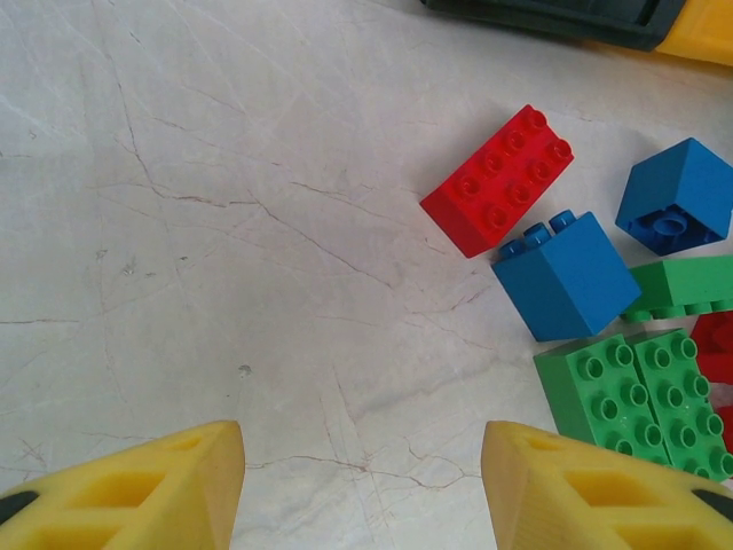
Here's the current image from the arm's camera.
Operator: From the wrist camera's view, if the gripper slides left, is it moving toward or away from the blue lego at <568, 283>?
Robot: Away from.
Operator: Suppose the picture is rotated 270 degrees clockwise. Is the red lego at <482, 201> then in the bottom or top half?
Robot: Top.
